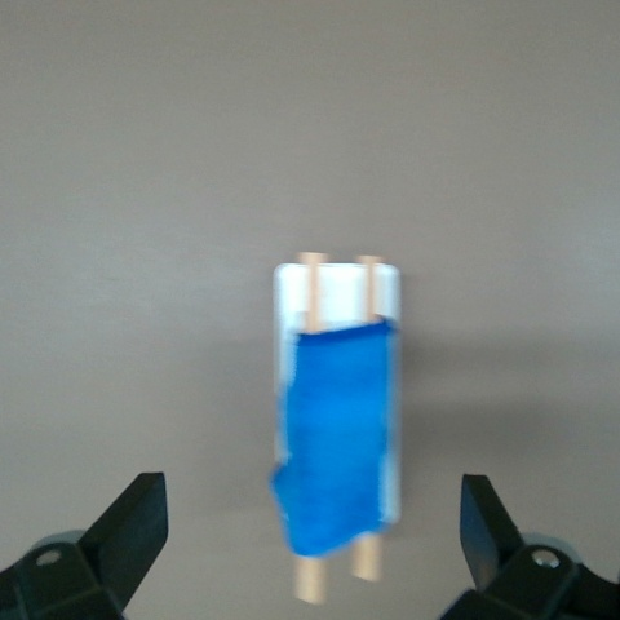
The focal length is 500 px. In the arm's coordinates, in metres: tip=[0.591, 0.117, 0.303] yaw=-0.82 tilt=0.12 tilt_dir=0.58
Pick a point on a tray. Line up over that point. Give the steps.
Tray: at (335, 279)
Spot straight below the gripper: (325, 416)
Gap right in the image ≈ 0.008 m
Gap up in the image ≈ 0.101 m
Image right, in the arm's axes = (cos(yaw), sin(yaw)) = (cos(-0.82), sin(-0.82)) = (0.682, -0.731)
Image up, in the arm's axes = (-sin(yaw), cos(yaw)) = (0.731, 0.682)
Move = gap right · image right + gap up · image up = 0.008 · (0.682, -0.731) + 0.101 · (0.731, 0.682) = (0.079, 0.063) m
New position = tip + move = (0.591, 0.117) + (0.079, 0.063) = (0.670, 0.180) m
Length of the move = √(0.079² + 0.063²) = 0.101 m
Lined up already (within 0.02 m)? 0.101 ≥ 0.02, so no
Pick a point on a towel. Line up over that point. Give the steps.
Towel: at (337, 433)
Spot straight below the gripper: (325, 416)
Gap right in the image ≈ 0.008 m
Gap up in the image ≈ -0.012 m
Image right, in the arm's axes = (cos(yaw), sin(yaw)) = (cos(-0.82), sin(-0.82)) = (0.682, -0.731)
Image up, in the arm's axes = (-sin(yaw), cos(yaw)) = (0.731, 0.682)
Move = gap right · image right + gap up · image up = 0.008 · (0.682, -0.731) + (-0.012) · (0.731, 0.682) = (-0.003, -0.014) m
New position = tip + move = (0.591, 0.117) + (-0.003, -0.014) = (0.588, 0.103) m
Length of the move = √((-0.003)² + (-0.014)²) = 0.014 m
Lined up already (within 0.02 m)? 0.014 < 0.02, so yes
